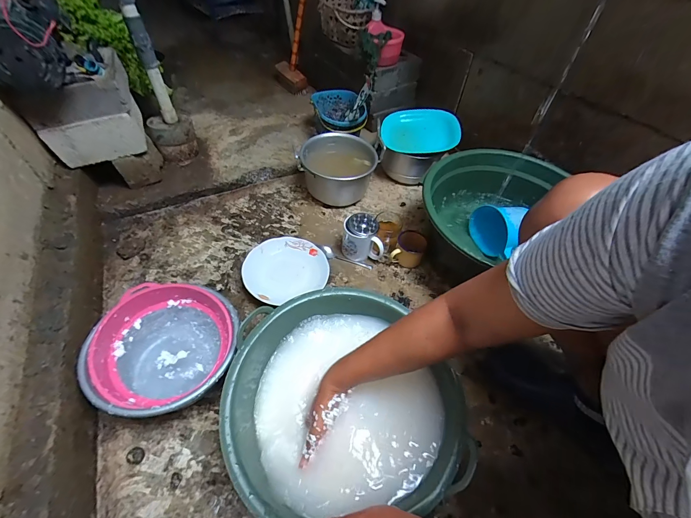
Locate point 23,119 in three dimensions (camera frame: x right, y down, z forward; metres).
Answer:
(-0.667, -0.289, 0.656)

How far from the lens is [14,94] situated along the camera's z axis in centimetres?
60.6

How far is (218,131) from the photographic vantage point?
108.7 centimetres

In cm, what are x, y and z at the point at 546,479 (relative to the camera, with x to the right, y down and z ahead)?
(34.1, 37.4, 53.6)

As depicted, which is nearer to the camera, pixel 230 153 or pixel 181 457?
pixel 181 457

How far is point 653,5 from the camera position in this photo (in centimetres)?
52.2

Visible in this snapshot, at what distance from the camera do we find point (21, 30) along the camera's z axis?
536 mm

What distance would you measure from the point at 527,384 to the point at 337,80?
1.238m

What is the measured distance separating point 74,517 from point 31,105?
741 mm

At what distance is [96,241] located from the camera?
0.726m

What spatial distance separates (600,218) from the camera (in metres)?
0.220

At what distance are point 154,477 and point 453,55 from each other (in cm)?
120.6

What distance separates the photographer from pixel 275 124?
1140 millimetres

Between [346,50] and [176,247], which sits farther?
[346,50]

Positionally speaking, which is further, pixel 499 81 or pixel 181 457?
pixel 499 81

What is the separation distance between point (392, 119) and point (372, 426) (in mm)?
861

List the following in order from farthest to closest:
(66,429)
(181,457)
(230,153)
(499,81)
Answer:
(230,153)
(499,81)
(181,457)
(66,429)

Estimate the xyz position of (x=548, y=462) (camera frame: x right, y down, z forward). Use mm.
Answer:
(355, 355, 552)

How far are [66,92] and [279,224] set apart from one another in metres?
0.516

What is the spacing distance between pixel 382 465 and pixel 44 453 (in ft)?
1.480

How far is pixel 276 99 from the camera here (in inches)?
51.21

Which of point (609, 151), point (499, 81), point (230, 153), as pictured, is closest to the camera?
point (609, 151)

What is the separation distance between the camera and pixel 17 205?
1.872 feet
